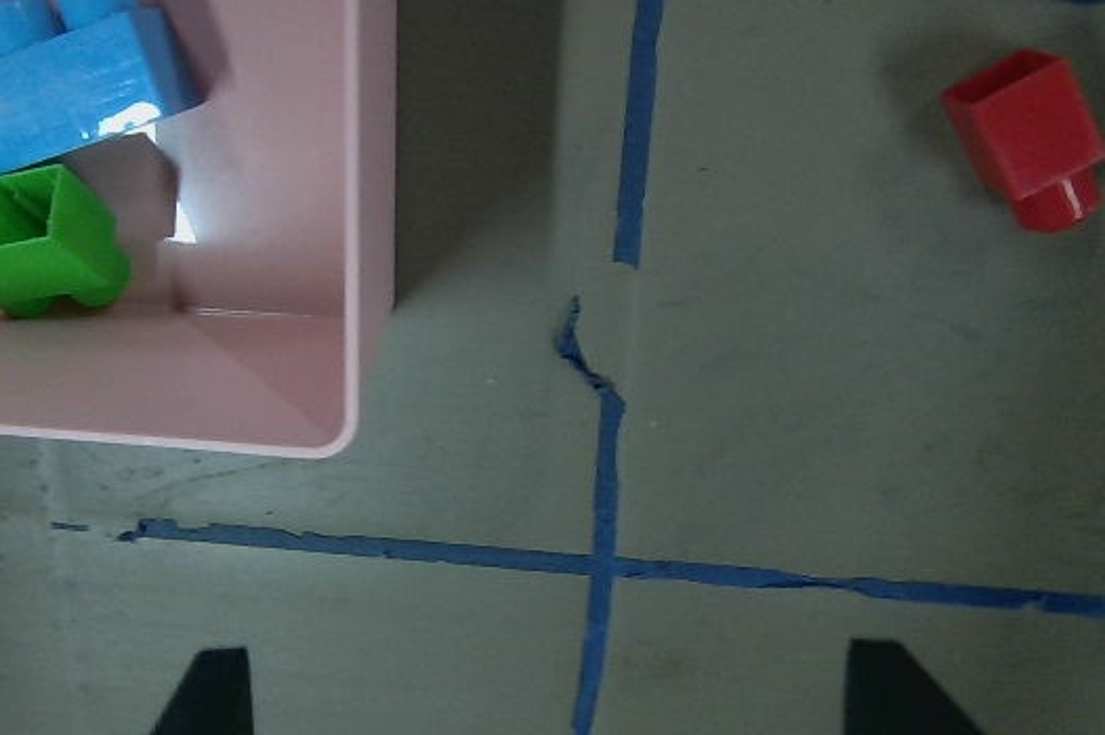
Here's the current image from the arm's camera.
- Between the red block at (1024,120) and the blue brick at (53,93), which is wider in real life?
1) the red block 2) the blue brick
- 2)
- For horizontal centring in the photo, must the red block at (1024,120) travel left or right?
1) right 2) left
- 2)
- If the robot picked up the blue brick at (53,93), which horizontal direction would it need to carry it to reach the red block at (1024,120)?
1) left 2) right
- 2)
